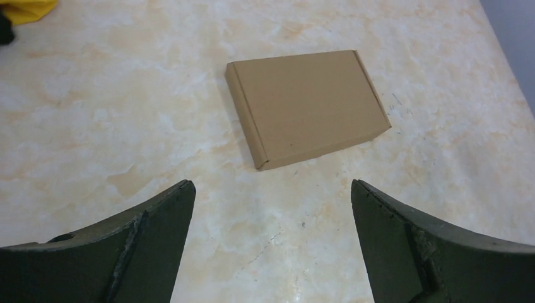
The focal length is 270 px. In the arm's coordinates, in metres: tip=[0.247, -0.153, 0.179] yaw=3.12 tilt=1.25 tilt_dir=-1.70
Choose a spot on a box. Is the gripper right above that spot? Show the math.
Box: pixel (309, 107)
Going straight down, the gripper lands at: (222, 220)
Error right in the picture ≈ 0.094 m
Error up in the picture ≈ 0.140 m
Picture right, in the arm's axes = (cos(yaw), sin(yaw)) = (cos(3.12), sin(3.12)) = (-1.000, 0.022)
Picture up, in the arm's axes = (-sin(yaw), cos(yaw)) = (-0.022, -1.000)
Move = error right * picture right + error up * picture up = 0.094 * (-1.000, 0.022) + 0.140 * (-0.022, -1.000) = (-0.097, -0.138) m
Goal = tip + move = (0.247, -0.153) + (-0.097, -0.138) = (0.150, -0.291) m
Length of the move = sqrt((-0.097)^2 + (-0.138)^2) = 0.169 m
Lined up (within 0.02 m)? 0.169 >= 0.02, so no
